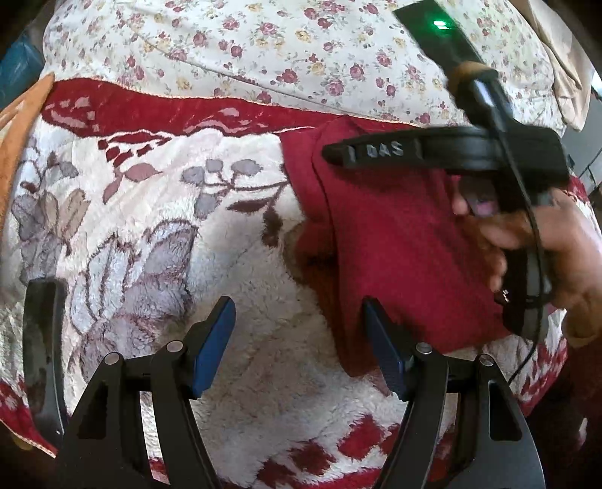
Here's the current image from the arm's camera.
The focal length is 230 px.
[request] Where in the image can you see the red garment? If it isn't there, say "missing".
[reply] (x=399, y=241)
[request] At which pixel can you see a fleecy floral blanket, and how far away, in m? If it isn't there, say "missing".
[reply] (x=233, y=286), 0.138 meters
